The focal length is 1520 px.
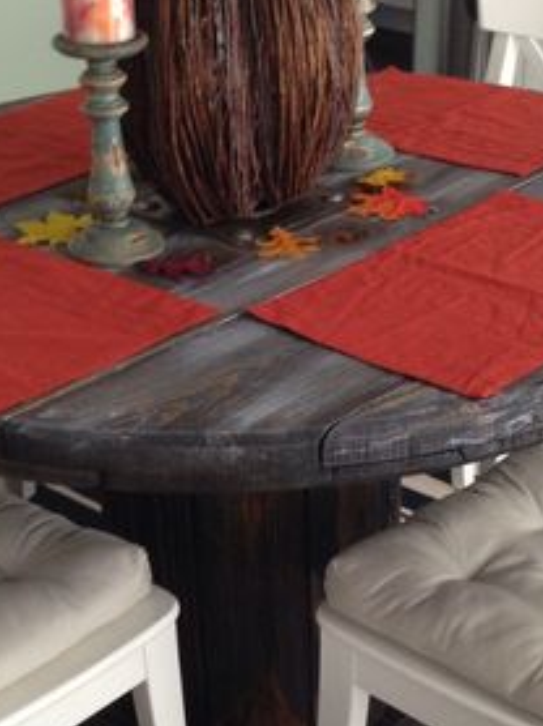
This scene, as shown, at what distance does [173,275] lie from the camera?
164 centimetres

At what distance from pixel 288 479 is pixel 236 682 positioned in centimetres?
67

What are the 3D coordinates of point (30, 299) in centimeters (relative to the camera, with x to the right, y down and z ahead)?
(-25, -7, 160)

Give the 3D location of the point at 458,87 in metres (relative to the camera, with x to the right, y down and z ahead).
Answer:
(0.26, -0.39, 2.21)

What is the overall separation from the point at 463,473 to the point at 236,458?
1.09m

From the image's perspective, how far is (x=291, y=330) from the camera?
4.99 feet

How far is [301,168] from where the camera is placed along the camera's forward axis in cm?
170

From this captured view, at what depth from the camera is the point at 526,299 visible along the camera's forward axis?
1.56 m

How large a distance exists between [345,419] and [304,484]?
7cm

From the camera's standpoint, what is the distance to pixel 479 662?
1514 mm

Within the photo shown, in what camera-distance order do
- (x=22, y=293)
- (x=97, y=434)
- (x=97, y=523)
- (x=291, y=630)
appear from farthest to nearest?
(x=97, y=523) > (x=291, y=630) > (x=22, y=293) > (x=97, y=434)

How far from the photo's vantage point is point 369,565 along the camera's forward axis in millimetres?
1632

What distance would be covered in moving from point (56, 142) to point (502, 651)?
945 millimetres

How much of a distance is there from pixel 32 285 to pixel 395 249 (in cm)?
40

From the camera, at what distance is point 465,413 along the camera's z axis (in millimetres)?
1366

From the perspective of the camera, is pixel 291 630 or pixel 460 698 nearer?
pixel 460 698

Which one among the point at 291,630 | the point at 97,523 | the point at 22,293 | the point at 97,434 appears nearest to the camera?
the point at 97,434

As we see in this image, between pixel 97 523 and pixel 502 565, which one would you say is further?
pixel 97 523

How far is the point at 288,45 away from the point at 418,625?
61 centimetres

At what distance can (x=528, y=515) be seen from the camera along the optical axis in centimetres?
174

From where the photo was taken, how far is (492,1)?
241 centimetres

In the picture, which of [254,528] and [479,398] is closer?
[479,398]

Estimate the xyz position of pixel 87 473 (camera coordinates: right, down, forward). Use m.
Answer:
(-0.17, 0.10, 1.36)
